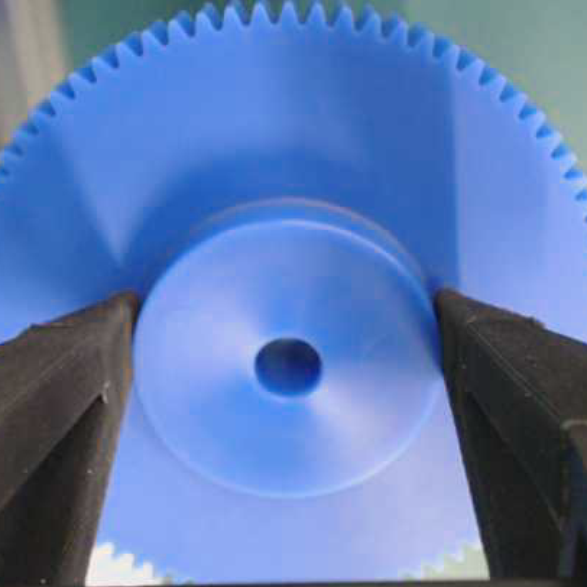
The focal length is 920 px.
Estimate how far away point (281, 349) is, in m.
0.159
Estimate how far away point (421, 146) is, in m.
0.155
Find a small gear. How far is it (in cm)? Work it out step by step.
Pixel: (285, 349)
Opposite edges: (128, 411), (542, 118)
Size in pixels = √((542 - 128)² + (411 - 118)²) = 507 px
Actual size ≈ 8.7 cm
Distance = focal length × actual size / size in pixels = 920 × 8.7 / 507 = 15.8 cm
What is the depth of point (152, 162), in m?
0.155
